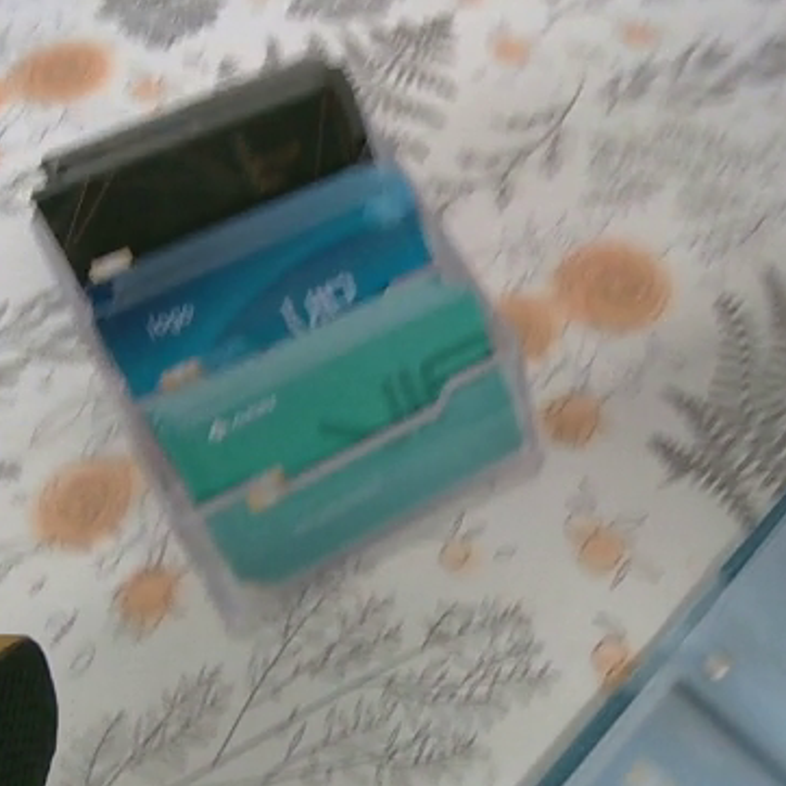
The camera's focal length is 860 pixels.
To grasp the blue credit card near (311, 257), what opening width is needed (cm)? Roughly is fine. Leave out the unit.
4
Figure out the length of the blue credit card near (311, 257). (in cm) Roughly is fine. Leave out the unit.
9
